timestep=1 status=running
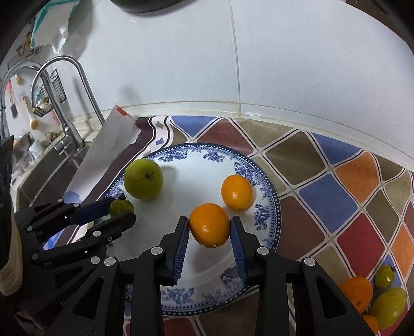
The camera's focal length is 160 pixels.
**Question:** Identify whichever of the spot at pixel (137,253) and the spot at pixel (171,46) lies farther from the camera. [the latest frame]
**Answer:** the spot at pixel (171,46)

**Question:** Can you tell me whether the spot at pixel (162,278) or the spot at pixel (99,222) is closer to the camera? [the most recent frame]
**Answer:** the spot at pixel (162,278)

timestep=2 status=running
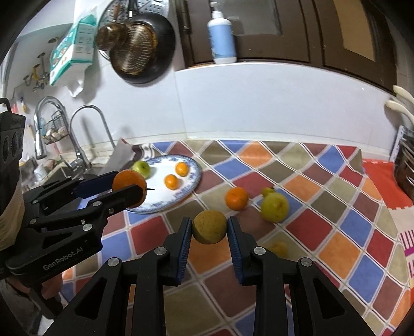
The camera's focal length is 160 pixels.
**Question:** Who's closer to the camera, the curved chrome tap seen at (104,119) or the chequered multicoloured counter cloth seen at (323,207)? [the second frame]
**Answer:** the chequered multicoloured counter cloth

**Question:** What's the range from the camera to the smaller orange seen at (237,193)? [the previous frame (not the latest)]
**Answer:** 5.9 inches

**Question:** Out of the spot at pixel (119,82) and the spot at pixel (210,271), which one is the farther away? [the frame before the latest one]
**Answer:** the spot at pixel (119,82)

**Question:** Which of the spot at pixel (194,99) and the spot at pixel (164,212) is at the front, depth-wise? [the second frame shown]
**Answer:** the spot at pixel (164,212)

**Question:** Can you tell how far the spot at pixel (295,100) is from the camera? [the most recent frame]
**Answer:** 12.5 inches

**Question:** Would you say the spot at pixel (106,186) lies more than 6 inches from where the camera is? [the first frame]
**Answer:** yes

